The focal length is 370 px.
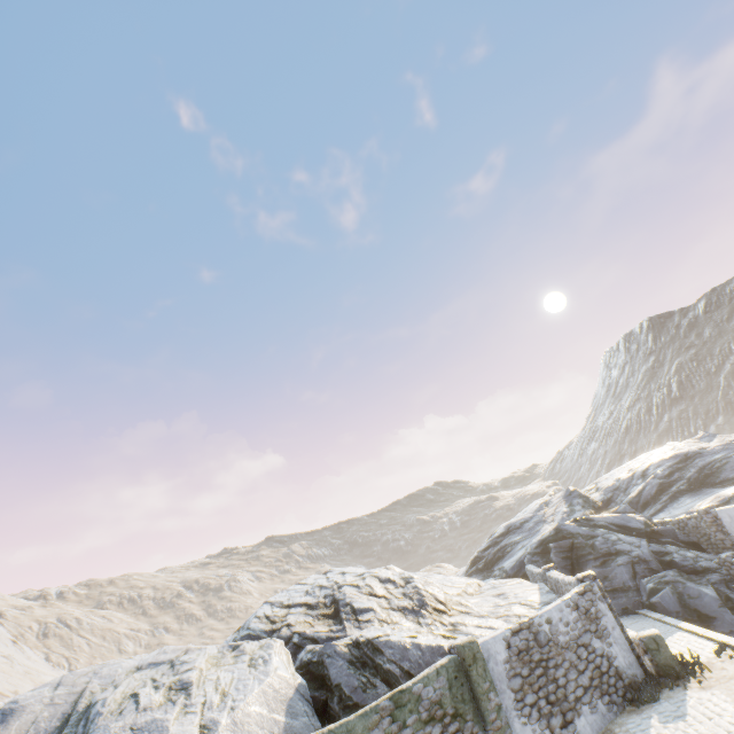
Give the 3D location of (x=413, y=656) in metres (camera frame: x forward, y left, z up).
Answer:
(11.66, -1.48, -9.20)

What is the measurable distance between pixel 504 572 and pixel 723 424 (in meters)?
85.0

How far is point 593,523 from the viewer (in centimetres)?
2250

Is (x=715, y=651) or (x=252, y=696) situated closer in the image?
(x=252, y=696)

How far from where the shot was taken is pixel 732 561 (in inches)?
683

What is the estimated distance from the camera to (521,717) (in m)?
9.72

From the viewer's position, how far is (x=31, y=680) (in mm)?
32094

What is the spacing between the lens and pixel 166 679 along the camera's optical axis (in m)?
11.0

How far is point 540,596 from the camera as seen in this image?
17906 mm

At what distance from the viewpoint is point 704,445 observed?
30.7m

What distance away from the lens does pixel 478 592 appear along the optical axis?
75.0 ft

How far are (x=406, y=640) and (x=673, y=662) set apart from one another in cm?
830

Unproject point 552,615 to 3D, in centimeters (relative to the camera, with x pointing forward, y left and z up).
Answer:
(1167, -589, -790)

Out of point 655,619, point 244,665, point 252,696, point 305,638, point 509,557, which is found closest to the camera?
point 252,696

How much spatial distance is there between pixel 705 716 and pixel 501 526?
24875 millimetres

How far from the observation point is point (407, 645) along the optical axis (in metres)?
12.0

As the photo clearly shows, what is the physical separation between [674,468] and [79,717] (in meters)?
37.1

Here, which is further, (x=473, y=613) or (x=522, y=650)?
(x=473, y=613)

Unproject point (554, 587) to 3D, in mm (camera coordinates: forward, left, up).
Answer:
(17484, -8933, -10518)

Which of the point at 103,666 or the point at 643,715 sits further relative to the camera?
the point at 103,666

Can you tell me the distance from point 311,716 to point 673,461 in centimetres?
3219

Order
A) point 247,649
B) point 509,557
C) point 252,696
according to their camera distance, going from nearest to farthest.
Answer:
point 252,696, point 247,649, point 509,557

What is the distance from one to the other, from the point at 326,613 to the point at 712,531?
19.9 meters
